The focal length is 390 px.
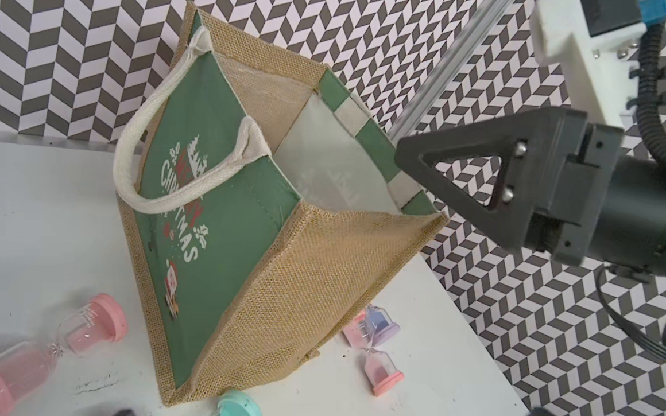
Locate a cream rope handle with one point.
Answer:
(123, 167)

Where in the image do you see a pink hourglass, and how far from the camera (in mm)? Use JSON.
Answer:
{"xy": [39, 357], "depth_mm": 274}

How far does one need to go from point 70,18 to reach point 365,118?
1.082 feet

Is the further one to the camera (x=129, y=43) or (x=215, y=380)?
(x=129, y=43)

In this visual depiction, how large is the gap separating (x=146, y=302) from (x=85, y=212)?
0.12 m

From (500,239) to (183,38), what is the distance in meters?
0.31

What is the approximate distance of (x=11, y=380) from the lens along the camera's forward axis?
256mm

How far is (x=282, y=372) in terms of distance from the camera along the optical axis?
0.41 metres

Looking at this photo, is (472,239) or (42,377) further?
(472,239)

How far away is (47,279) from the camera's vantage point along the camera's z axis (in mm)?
335

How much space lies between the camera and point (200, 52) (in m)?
0.30

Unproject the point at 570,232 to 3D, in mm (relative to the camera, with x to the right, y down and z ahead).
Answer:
(110, 10, 191)

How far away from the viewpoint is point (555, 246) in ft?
0.64

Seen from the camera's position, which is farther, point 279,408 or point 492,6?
point 492,6

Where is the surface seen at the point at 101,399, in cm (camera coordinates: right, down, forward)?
(-19.1, 14.8, 30.8)

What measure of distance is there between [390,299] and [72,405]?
0.45m

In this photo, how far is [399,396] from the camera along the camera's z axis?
1.694ft

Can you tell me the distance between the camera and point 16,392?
260 mm

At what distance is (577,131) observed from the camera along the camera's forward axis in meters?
0.19
